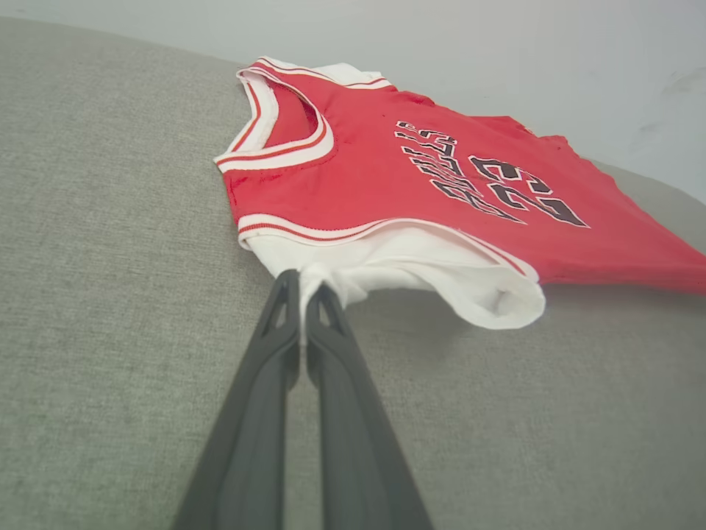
Query: point (33, 343) further from lens than point (566, 401)
Write 1 for yes and 0 for no.
Result: 0
Query: Can you tell me whether point (678, 338) or point (307, 491) is closer to the camera?
Result: Point (307, 491).
Query: What's the distance from my viewpoint to point (501, 27)?
Result: Around 56.3 centimetres.
Query: depth from camera for point (508, 32)
Result: Around 56.9 centimetres.
Query: Depth reading at point (112, 93)?
Result: Around 25.9 centimetres.
